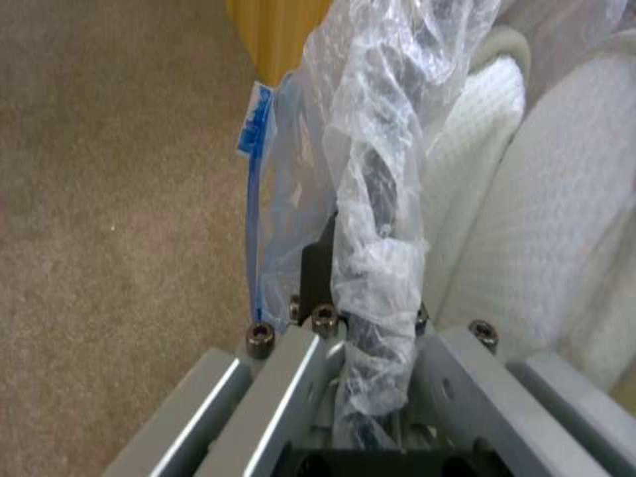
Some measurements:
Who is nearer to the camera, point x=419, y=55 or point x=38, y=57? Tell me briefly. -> Looks like point x=419, y=55.
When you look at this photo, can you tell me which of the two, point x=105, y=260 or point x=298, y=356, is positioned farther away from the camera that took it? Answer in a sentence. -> That would be point x=105, y=260.
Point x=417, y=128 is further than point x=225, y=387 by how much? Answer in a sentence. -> I'd say 2.5 cm.
